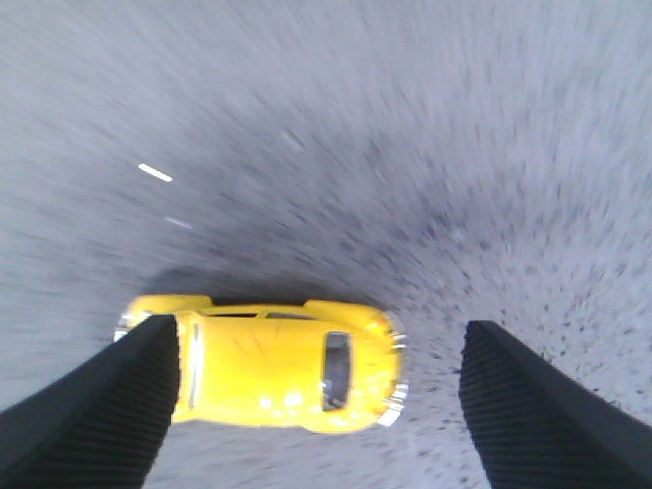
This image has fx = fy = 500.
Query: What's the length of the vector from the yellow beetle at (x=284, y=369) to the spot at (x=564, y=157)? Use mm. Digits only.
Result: 132
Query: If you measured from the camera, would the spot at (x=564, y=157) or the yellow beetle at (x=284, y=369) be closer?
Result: yellow beetle at (x=284, y=369)
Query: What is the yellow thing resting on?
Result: It is resting on a mottled grey surface.
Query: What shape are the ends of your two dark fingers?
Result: Rounded
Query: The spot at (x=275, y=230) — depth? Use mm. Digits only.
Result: 206
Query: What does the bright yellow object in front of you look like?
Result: A toy car
